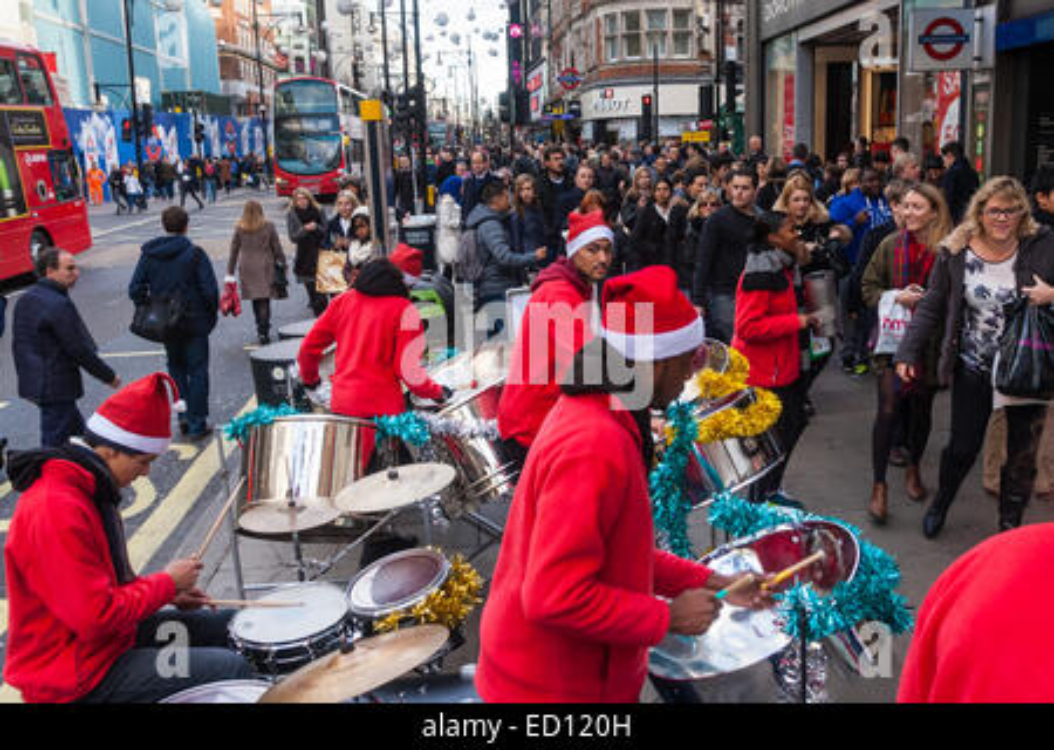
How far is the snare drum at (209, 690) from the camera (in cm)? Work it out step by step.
Edges: (163, 698), (264, 694)
Physical size: about 28.8 cm
Apparent size = sqrt((264 - 163)^2 + (698 - 694)^2) = 101 px
Focal length: about 990 px
Depth = focal length * physical size / apparent size = 990 * 28.8 / 101 = 282.3 cm
